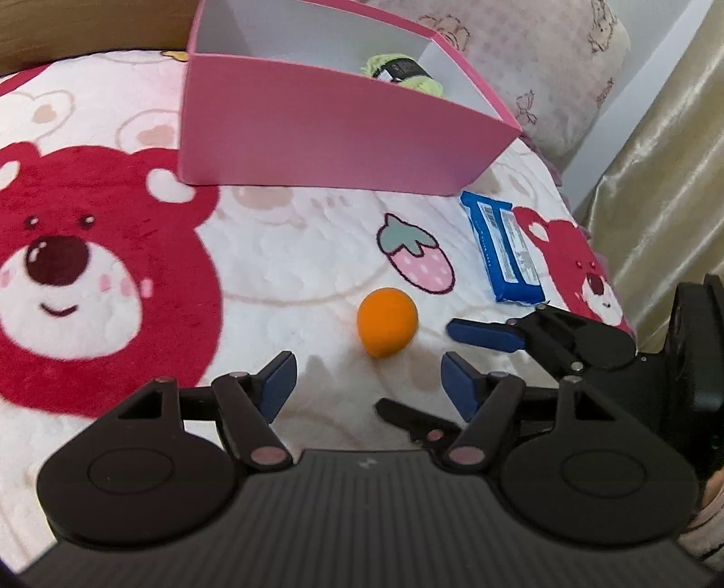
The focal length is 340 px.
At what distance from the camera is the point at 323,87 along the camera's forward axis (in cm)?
18.6

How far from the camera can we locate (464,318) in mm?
273

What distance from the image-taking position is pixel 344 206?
11.10 inches

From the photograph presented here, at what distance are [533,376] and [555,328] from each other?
0.09 m

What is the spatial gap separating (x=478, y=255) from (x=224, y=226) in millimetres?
236

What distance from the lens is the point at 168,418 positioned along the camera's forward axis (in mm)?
67

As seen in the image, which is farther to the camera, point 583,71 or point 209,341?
point 583,71

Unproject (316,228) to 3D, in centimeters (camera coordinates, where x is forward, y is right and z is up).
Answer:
(25.8, -3.8, 3.8)

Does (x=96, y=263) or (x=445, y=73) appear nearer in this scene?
(x=96, y=263)

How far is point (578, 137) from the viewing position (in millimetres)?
597

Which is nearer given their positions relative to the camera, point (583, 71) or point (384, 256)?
point (384, 256)

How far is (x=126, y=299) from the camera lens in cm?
16.6

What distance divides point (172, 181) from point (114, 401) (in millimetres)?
165

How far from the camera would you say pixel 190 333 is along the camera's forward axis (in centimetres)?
17.8

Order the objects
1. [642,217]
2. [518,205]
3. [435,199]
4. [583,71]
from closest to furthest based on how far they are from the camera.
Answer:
[435,199], [518,205], [583,71], [642,217]

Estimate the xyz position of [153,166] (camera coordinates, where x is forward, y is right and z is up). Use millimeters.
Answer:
(217, -167, 88)

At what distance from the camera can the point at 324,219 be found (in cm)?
26.5

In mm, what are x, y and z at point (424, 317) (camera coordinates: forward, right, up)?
(257, 45, -30)

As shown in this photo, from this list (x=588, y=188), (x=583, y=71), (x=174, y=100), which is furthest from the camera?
(x=588, y=188)

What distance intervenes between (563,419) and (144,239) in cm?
23.7

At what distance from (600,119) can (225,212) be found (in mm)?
1074

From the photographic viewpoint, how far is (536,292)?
1.055 feet

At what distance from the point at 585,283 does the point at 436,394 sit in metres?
0.31
